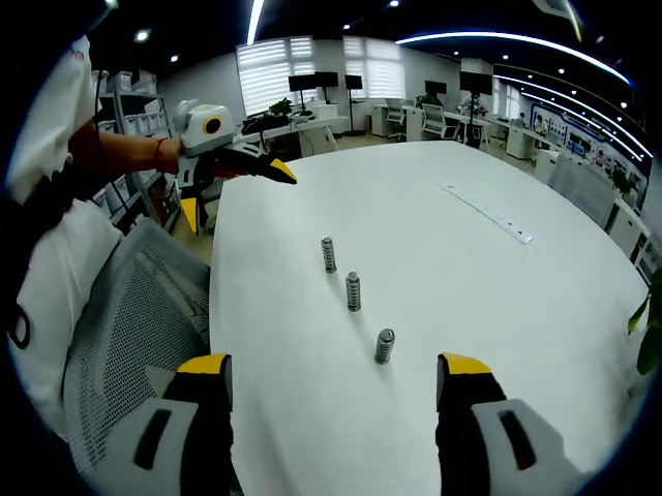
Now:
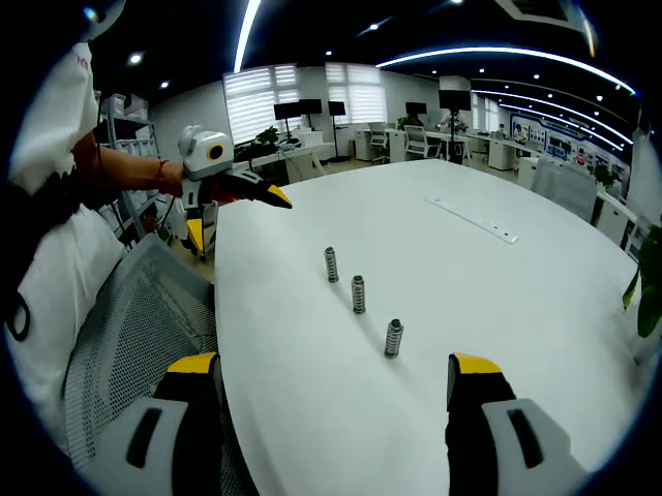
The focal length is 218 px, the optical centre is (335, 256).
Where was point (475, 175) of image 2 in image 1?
[491, 163]
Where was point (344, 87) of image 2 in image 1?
[363, 61]
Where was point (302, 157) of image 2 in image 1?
[315, 130]
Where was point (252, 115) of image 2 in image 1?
[266, 86]
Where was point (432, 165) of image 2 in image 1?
[448, 148]
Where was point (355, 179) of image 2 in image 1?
[366, 157]
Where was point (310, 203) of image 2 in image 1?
[317, 181]
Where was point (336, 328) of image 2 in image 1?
[329, 324]
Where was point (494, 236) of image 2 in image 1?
[508, 233]
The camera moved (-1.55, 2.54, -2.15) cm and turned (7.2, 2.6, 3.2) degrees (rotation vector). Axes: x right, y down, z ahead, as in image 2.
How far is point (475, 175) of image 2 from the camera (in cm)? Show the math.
Same point in image 1: (491, 163)
Lens distortion: too large to triangulate
Depth by eye ≈ 83.1 cm
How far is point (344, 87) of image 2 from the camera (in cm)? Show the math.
Same point in image 1: (363, 61)
Lens distortion: too large to triangulate
Depth by eye ≈ 399.3 cm
